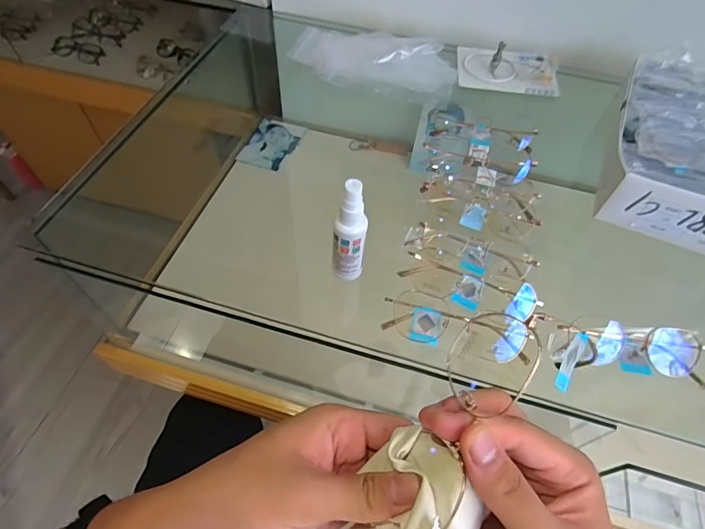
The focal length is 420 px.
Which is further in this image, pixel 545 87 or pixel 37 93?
pixel 37 93

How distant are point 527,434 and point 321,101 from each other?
0.77 meters

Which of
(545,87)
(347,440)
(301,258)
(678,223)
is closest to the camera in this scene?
(347,440)

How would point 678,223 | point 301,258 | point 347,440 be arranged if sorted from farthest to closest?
point 301,258 > point 678,223 > point 347,440

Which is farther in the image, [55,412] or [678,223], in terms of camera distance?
[55,412]

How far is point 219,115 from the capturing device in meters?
0.80

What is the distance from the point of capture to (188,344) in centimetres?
70.9

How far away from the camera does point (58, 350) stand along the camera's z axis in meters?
1.25

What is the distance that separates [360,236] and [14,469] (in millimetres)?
1279

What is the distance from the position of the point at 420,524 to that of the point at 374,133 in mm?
751

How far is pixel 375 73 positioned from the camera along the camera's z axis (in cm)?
59.1

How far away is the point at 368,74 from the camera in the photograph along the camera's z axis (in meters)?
0.59

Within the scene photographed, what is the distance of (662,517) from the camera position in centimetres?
110.3

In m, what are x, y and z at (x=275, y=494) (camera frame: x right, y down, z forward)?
(-0.037, 0.112, 0.203)

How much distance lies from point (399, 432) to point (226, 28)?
71.7 cm

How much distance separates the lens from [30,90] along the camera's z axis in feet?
4.54

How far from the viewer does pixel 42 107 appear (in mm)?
1434

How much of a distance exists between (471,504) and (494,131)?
1.521ft

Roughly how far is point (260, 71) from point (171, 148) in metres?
0.23

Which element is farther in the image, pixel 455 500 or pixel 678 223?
pixel 678 223

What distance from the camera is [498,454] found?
199 millimetres

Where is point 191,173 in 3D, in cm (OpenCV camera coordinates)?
(-31.1, -17.5, 80.8)

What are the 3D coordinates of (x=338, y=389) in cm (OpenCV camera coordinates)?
(-2.6, 22.3, 74.9)
